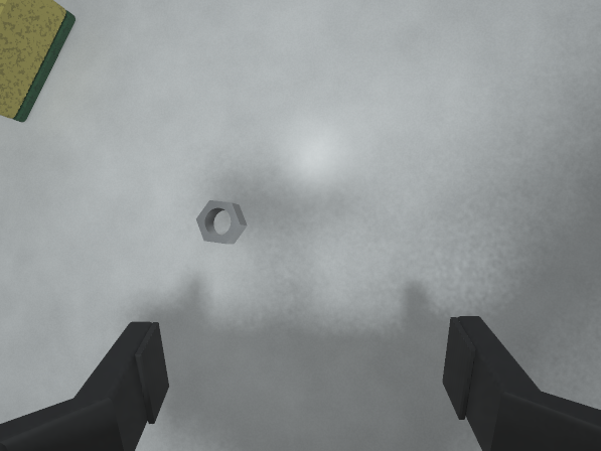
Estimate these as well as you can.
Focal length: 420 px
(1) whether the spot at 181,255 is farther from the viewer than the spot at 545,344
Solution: Yes.
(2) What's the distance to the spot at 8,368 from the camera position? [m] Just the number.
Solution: 0.22
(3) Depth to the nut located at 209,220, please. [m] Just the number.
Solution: 0.20
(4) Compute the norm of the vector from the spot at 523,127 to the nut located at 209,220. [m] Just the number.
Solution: 0.15
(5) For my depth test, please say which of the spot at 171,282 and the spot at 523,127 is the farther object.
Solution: spot at 171,282
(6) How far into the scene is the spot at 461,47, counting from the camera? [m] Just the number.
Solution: 0.18
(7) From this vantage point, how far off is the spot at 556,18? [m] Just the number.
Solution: 0.18
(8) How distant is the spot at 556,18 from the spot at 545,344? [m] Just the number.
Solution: 0.14
